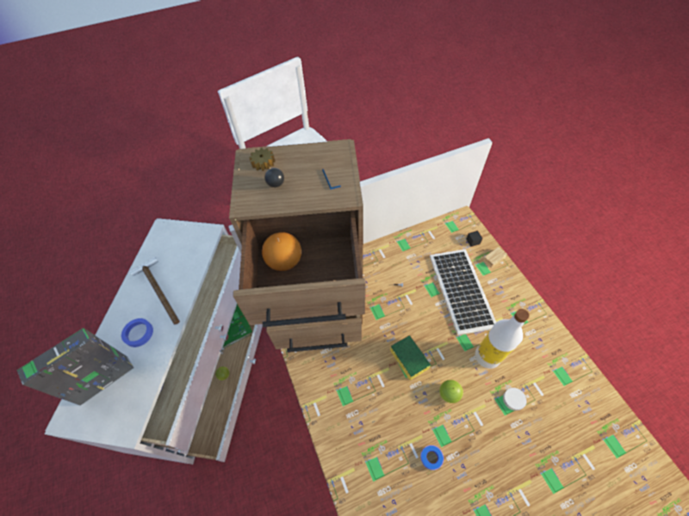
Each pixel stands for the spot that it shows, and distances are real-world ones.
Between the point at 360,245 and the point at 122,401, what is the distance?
1.038 metres

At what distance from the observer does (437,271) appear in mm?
1323

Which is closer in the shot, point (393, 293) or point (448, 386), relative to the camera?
point (448, 386)

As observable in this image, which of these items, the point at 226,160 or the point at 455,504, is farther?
the point at 226,160

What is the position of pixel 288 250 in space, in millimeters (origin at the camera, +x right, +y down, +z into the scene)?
(-114, -15, 791)

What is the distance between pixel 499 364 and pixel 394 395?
32.1 cm

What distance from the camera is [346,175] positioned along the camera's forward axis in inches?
31.64

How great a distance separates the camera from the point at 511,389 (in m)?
1.098

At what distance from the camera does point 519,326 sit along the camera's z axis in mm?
941

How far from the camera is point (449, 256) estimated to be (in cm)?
135.0

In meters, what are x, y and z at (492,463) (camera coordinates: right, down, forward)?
(0.389, 0.541, 1.014)

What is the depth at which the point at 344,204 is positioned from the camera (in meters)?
0.761

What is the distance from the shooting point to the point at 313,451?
166.0 centimetres

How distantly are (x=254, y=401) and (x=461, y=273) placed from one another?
1122 mm

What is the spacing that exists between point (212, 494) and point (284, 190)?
143.4cm

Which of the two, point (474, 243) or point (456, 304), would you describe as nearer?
point (456, 304)

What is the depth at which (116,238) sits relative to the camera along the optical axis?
7.654 ft
